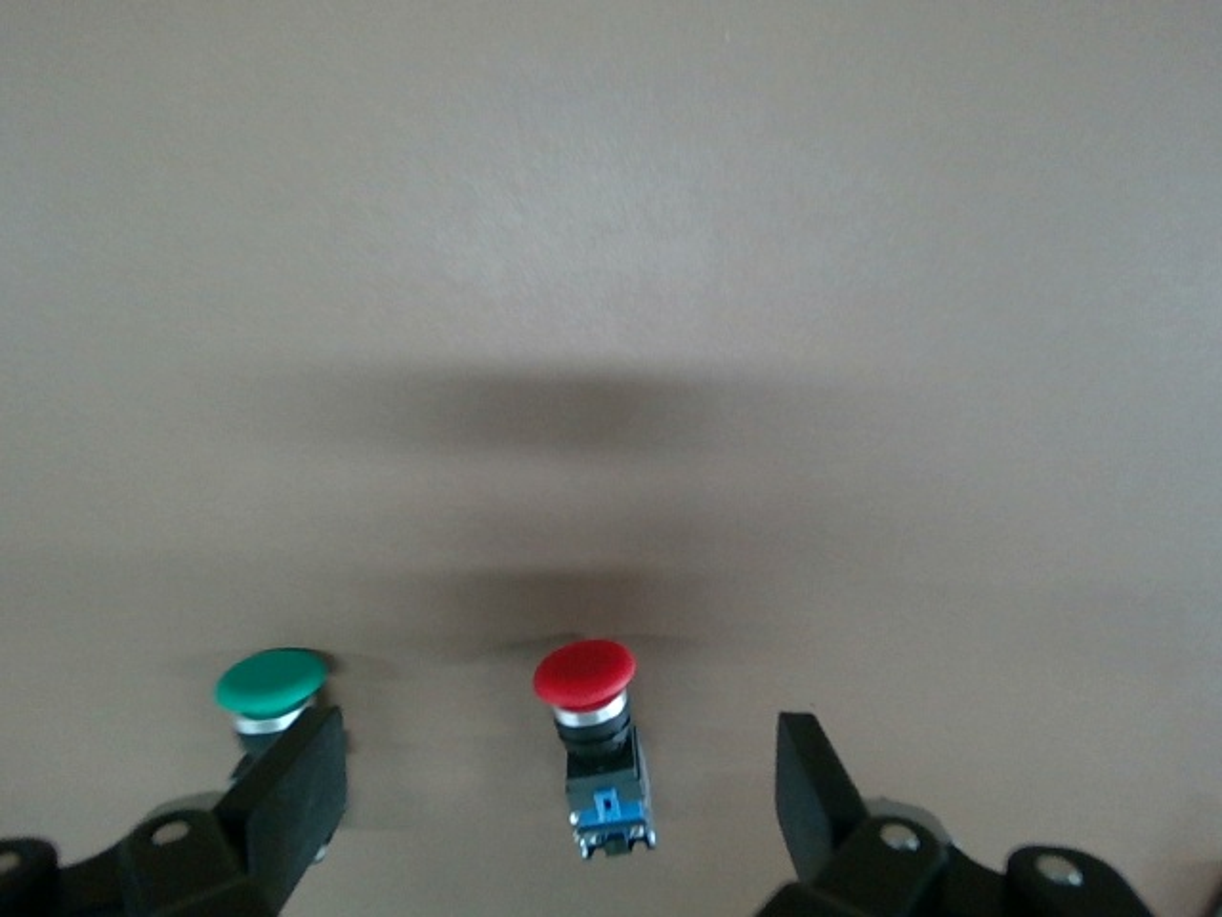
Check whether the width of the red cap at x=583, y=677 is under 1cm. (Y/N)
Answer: N
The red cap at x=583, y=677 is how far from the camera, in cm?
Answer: 27.3
